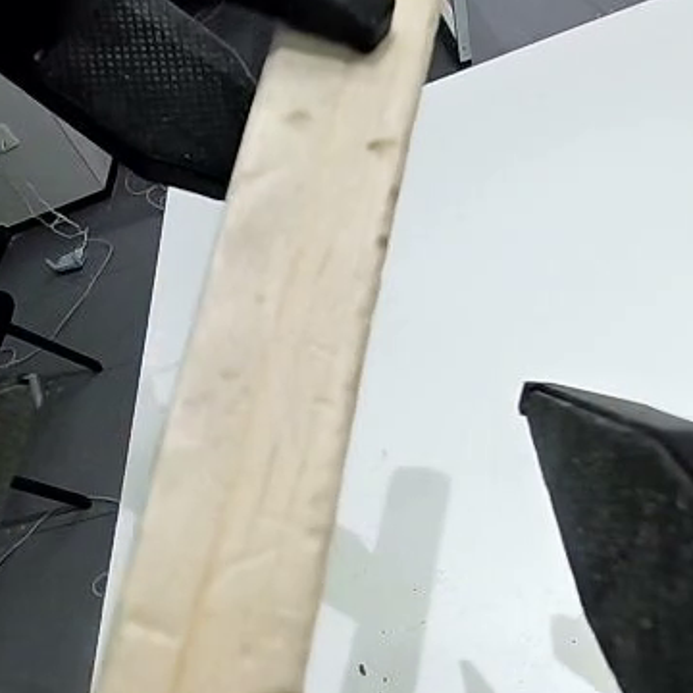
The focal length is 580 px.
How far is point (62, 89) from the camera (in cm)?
12.0
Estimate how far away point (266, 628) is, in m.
0.074
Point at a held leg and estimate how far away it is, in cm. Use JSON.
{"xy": [289, 378], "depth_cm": 7.7}
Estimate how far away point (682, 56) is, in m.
0.518
